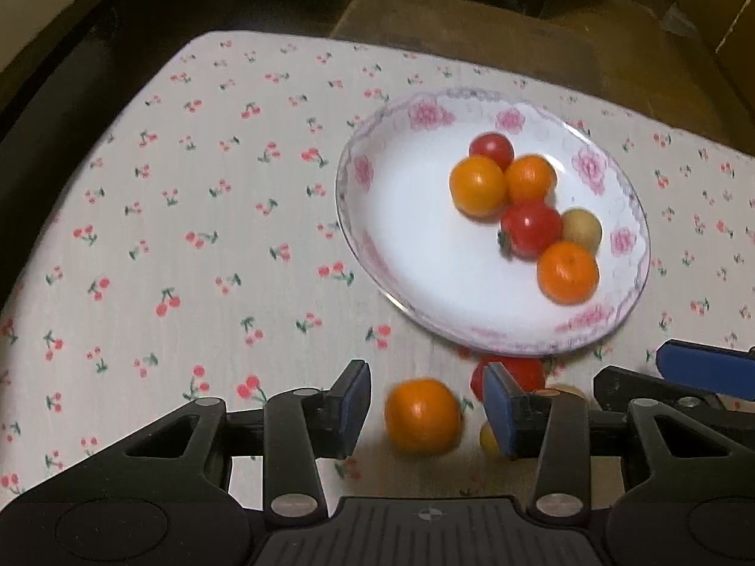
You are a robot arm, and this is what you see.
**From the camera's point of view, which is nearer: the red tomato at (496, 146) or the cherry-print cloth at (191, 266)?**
That's the cherry-print cloth.

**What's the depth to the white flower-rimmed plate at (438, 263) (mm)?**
Approximately 247 mm.

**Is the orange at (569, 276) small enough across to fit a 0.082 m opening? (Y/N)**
Y.

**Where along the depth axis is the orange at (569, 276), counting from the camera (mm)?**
Looks like 232 mm.

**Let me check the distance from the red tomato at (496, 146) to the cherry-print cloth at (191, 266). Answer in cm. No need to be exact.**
I get 19 cm.

